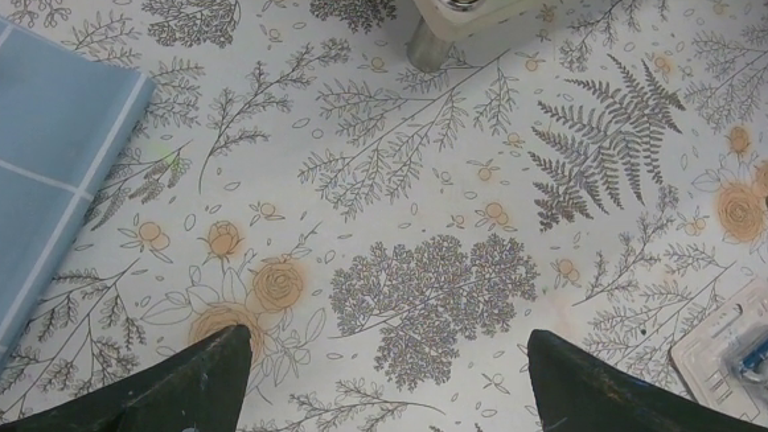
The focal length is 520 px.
Question: How far is the blue checked cloth at <46, 155> from where the fingertips are in inches?
Answer: Approx. 8.9 inches.

